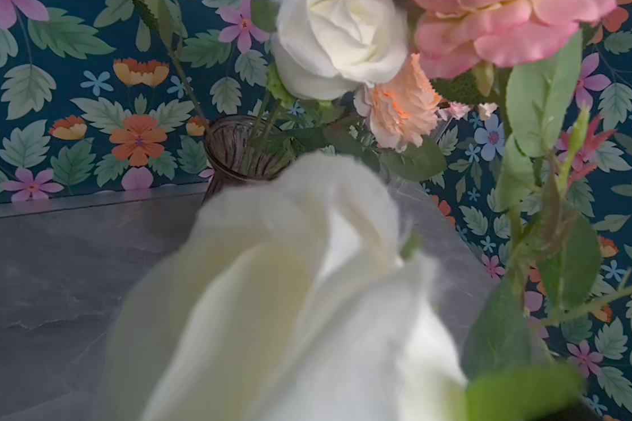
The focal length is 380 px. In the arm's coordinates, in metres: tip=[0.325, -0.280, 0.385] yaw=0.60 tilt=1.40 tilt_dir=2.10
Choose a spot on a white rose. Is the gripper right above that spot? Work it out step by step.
White rose: at (340, 33)
Spot straight below the gripper: below the image
Gap right in the image ≈ -0.020 m
Gap up in the image ≈ 0.096 m
Image right, in the arm's axes = (cos(yaw), sin(yaw)) = (cos(0.60), sin(0.60)) = (0.825, 0.565)
Image up, in the arm's axes = (-sin(yaw), cos(yaw)) = (-0.565, 0.825)
Move = gap right × image right + gap up × image up = -0.020 × (0.825, 0.565) + 0.096 × (-0.565, 0.825) = (-0.071, 0.068) m
New position = tip + move = (0.325, -0.280) + (-0.071, 0.068) = (0.254, -0.212) m
Distance to move = √((-0.071)² + 0.068²) = 0.098 m
Lined up (within 0.02 m)? 0.098 ≥ 0.02, so no
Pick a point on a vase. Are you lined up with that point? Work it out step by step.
Vase: at (227, 132)
Spot straight below the gripper: below the image
Gap right in the image ≈ -0.072 m
Gap up in the image ≈ 0.297 m
Image right, in the arm's axes = (cos(yaw), sin(yaw)) = (cos(0.60), sin(0.60)) = (0.825, 0.565)
Image up, in the arm's axes = (-sin(yaw), cos(yaw)) = (-0.565, 0.825)
Move = gap right × image right + gap up × image up = -0.072 × (0.825, 0.565) + 0.297 × (-0.565, 0.825) = (-0.227, 0.204) m
New position = tip + move = (0.325, -0.280) + (-0.227, 0.204) = (0.098, -0.076) m
Distance to move = √((-0.227)² + 0.204²) = 0.305 m
Lined up (within 0.02 m)? 0.305 ≥ 0.02, so no
